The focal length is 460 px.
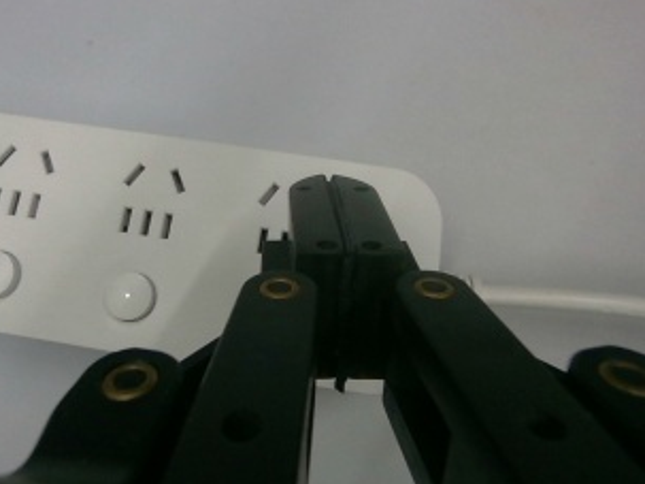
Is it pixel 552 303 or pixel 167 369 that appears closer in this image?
pixel 167 369

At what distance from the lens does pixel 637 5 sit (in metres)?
0.19

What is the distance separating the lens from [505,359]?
2.50 inches

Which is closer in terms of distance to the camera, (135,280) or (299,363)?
(299,363)

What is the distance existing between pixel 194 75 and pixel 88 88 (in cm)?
4.3

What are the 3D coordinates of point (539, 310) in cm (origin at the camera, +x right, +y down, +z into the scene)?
(7.7, 2.4, 16.9)

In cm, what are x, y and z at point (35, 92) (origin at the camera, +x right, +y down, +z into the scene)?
(-11.5, -6.0, 17.7)

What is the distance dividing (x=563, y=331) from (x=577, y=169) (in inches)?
2.41

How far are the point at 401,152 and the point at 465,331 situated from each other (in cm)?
11.9

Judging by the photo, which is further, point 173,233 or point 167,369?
point 173,233

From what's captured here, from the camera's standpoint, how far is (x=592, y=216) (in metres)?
0.18

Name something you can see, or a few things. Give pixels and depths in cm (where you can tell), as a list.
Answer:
- cable [612,301]
- strip [56,227]: 13.7 cm

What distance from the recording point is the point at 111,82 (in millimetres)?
179

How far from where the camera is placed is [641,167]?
18.1 cm

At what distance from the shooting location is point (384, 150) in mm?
178

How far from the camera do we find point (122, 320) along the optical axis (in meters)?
0.13

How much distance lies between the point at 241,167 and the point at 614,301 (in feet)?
0.40

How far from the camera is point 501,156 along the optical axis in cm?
17.9
